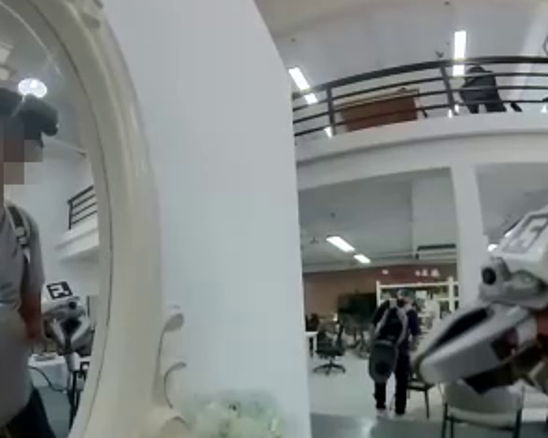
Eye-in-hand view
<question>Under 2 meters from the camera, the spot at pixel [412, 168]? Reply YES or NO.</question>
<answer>NO</answer>
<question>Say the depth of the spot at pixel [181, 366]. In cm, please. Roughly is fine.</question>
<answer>It's 31 centimeters away.</answer>
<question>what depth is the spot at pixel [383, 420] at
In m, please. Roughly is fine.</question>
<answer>Depth: 2.37 meters.</answer>
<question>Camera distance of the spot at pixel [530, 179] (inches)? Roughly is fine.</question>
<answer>Maybe 101 inches.</answer>
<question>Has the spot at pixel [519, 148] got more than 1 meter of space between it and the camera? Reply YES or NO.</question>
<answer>YES</answer>
